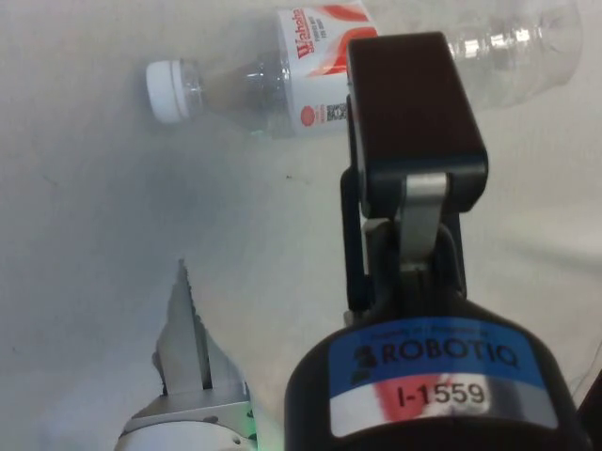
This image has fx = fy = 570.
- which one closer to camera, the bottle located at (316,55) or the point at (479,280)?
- the bottle located at (316,55)
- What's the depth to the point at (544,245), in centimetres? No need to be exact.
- 49 cm
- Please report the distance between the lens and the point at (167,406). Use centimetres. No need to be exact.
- 52 cm
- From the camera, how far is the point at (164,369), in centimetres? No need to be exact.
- 50 cm
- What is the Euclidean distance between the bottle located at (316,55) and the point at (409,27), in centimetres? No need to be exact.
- 5 cm
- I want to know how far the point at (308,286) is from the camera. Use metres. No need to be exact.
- 0.47 m
